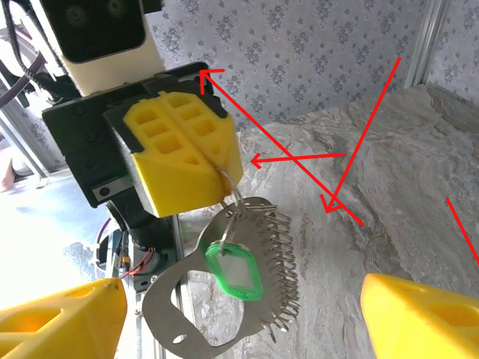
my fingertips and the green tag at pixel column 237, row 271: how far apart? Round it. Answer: Roughly 4 cm.
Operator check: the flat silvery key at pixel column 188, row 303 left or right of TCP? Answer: The flat silvery key at pixel column 188, row 303? left.
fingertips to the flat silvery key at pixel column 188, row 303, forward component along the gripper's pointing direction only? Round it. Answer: Still 23 cm.
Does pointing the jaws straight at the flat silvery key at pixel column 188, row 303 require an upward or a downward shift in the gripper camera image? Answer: Move down in the image.
